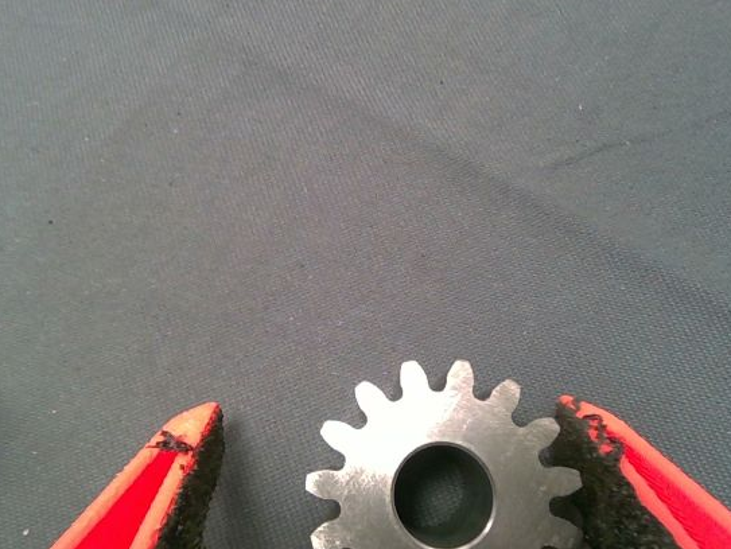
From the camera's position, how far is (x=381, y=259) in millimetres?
118

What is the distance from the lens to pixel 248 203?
122mm

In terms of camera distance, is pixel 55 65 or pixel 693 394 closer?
pixel 693 394

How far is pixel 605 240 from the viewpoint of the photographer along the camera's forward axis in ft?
0.389

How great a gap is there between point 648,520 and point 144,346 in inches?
3.86

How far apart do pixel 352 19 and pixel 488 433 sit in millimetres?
110

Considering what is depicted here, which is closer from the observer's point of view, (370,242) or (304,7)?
(370,242)

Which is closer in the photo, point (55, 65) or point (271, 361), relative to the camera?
point (271, 361)

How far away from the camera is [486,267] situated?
0.117 m

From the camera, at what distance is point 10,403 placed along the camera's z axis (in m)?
0.109

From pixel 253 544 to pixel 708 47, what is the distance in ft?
0.517

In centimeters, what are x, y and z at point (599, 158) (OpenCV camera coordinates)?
(5.5, -2.8, 12.4)

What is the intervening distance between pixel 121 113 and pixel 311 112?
0.049 m

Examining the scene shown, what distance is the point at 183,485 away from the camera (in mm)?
70

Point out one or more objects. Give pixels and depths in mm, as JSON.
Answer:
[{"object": "smaller gear", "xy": [440, 494], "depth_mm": 100}]

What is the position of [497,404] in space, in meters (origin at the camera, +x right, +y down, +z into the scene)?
(0.022, 0.022, 0.086)

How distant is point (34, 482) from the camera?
10.4 cm

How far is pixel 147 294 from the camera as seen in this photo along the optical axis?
0.380ft
